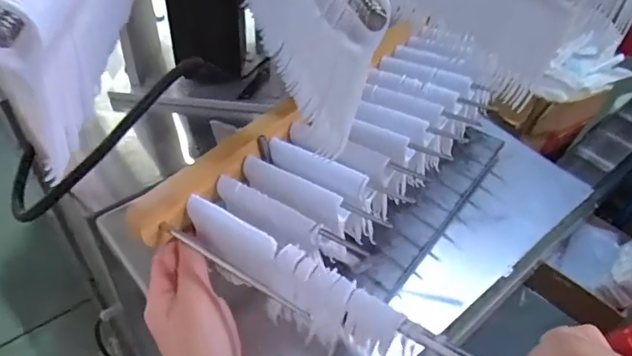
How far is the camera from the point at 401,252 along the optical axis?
45.5 centimetres

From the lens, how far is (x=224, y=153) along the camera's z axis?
36.6 cm

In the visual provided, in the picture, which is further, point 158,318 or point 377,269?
point 377,269

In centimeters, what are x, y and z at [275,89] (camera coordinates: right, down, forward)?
(-5.1, -11.3, 60.7)

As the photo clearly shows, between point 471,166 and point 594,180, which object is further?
point 594,180

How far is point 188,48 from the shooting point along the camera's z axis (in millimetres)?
595

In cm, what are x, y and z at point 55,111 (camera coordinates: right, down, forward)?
(-9.1, -2.3, 16.7)

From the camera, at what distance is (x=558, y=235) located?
1518mm

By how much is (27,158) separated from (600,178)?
5.335 feet

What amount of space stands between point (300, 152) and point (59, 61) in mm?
219

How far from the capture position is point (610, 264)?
1.454m

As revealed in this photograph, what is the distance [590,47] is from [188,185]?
5.229 feet

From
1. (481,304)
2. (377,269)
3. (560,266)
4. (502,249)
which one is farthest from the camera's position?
(560,266)

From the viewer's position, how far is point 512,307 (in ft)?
5.329

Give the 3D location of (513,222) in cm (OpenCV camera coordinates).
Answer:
(21.4, 4.8, 51.7)

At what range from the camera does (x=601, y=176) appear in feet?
5.161

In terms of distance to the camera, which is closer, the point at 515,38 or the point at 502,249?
the point at 515,38

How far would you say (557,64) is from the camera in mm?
1609

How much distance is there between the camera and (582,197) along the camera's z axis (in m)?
0.547

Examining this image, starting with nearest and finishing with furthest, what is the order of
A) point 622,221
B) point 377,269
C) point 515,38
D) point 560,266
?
point 515,38
point 377,269
point 560,266
point 622,221

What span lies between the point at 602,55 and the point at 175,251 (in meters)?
1.618

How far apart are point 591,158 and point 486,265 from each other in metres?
1.344

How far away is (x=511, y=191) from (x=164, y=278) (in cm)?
39.9
